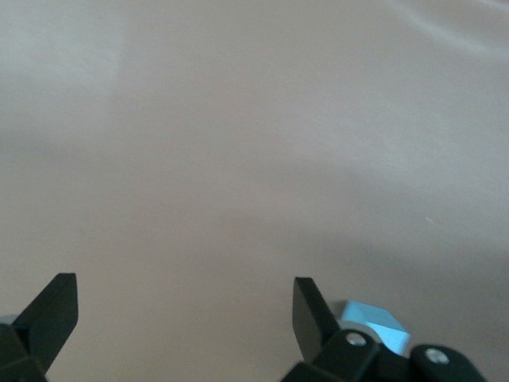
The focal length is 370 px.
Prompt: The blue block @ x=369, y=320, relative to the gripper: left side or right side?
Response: right

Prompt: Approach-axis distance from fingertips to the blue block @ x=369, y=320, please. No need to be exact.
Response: 13 in

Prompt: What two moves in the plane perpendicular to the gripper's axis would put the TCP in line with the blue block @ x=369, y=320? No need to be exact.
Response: 9 in right; 7 in down

